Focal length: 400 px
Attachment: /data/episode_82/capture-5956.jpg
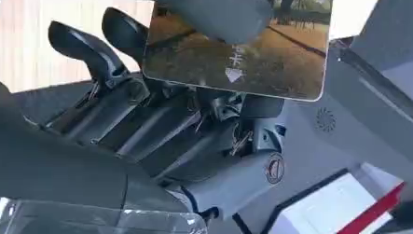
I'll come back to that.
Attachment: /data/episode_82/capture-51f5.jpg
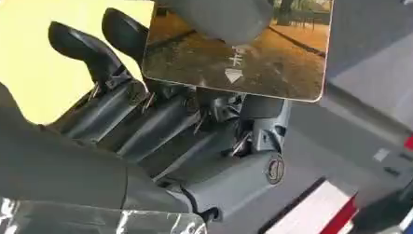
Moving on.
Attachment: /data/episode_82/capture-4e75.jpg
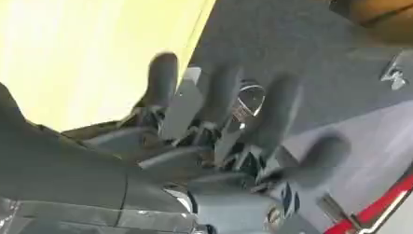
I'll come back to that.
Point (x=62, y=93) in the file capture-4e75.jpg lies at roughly 0.5 m from the camera.
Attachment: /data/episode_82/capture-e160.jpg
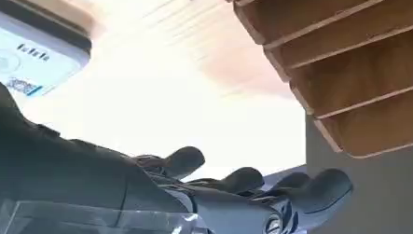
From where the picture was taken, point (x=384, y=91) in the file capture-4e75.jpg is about 3.6 m away.
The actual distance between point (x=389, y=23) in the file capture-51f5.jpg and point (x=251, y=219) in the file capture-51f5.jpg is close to 2.0 m.
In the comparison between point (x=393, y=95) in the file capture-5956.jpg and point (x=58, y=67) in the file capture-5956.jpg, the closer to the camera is point (x=58, y=67) in the file capture-5956.jpg.
